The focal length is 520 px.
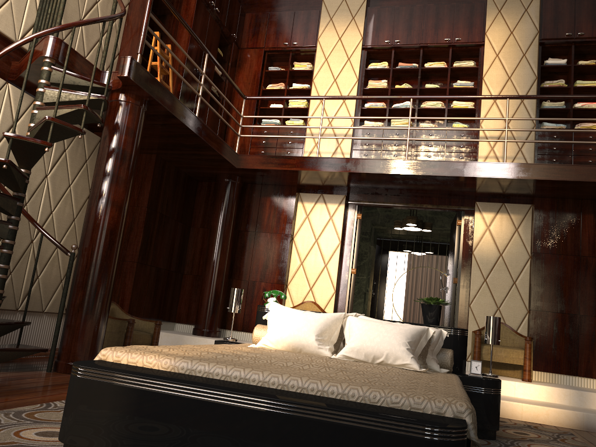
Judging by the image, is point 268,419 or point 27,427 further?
point 27,427

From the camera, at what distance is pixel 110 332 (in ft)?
14.7

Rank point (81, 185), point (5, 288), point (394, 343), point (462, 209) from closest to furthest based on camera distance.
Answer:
point (394, 343)
point (5, 288)
point (81, 185)
point (462, 209)

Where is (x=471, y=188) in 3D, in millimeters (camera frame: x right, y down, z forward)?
(1877, -380, 5575)

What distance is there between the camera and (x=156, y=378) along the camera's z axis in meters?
1.74

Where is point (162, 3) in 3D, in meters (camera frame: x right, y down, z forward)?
(-1.52, -2.47, 5.80)

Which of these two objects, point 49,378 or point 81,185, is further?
point 81,185

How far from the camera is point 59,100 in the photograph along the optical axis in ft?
12.1

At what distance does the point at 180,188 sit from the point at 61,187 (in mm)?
1745

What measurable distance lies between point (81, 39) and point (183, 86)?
4.14 ft

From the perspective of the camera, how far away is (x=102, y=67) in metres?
4.23

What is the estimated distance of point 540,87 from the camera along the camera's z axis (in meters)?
6.08

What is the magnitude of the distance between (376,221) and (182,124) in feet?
12.7

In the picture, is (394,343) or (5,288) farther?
(5,288)

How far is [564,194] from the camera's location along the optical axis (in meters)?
5.38

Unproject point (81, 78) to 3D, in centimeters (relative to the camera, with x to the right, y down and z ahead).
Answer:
(-162, -108, 385)

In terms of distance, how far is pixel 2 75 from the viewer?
4.14m

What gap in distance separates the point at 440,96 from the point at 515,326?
8.42 feet

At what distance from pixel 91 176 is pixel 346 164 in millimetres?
2614

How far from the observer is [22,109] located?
4.24m

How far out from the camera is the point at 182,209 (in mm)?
6395

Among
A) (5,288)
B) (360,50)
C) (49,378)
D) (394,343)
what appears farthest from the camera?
(360,50)

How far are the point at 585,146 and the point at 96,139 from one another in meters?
5.23
